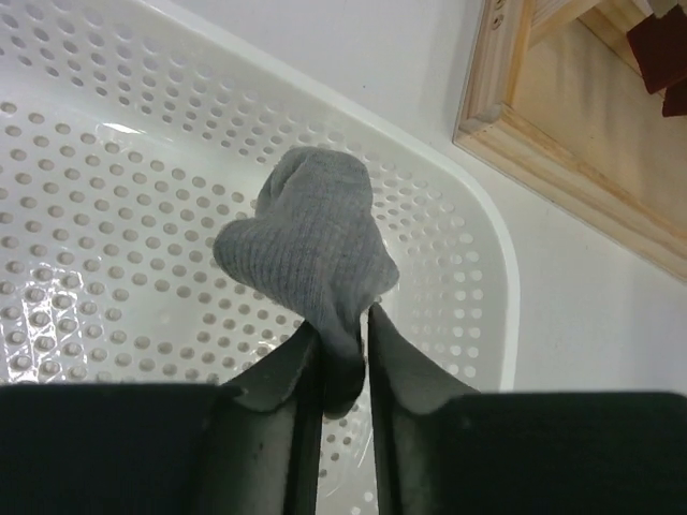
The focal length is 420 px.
How much more depth does the spot at (1, 308) have than the spot at (329, 204)? I need it in inches.
Answer: 2.9 inches
Estimate depth: the spot at (144, 193). I need it in inches.
Answer: 9.2 inches
How much farther from the camera is the spot at (142, 337) than the spot at (315, 322)? I need it in inches.
Answer: 4.1 inches
Can you tell how far the spot at (141, 246) is from the camera? I need it in inches.
Answer: 9.1 inches
How far from the camera would you say the spot at (269, 127) is? I need it in inches.
Answer: 8.7 inches
What is the true 3D distance from the spot at (315, 322) to the spot at (141, 246)? I need it in inches.
Answer: 6.1 inches
